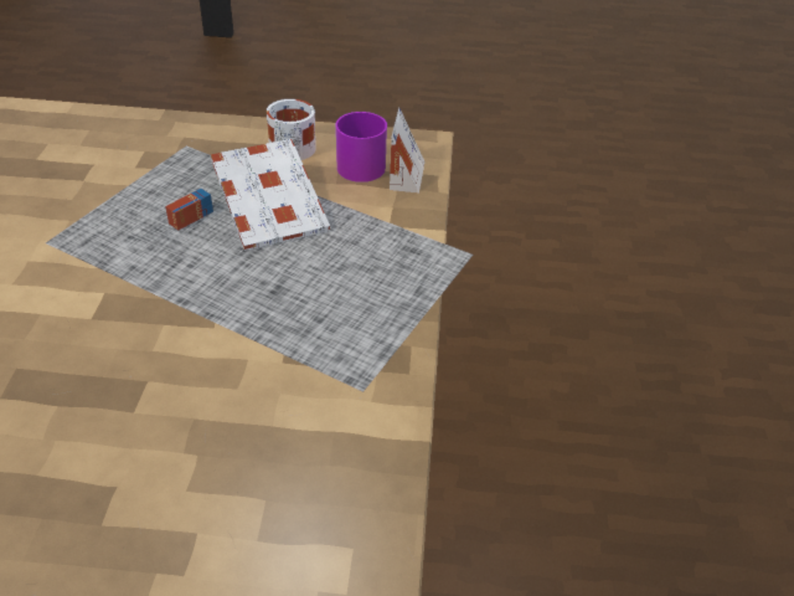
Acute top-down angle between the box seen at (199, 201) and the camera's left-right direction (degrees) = 48°
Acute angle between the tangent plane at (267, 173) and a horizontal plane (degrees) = 14°
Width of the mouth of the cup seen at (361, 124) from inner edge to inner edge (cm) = 6.2cm
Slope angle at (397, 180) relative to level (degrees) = 90°
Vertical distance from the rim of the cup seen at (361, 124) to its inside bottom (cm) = 6.2cm
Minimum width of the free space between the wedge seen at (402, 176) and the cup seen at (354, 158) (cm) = 1.1cm
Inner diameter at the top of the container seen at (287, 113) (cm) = 5.6cm
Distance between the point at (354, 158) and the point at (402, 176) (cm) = 6.7cm
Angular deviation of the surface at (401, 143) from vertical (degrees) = 25°
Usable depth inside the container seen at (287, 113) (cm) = 5.0cm
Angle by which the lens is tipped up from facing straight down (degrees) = 47°
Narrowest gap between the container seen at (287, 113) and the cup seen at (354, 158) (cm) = 4.0cm
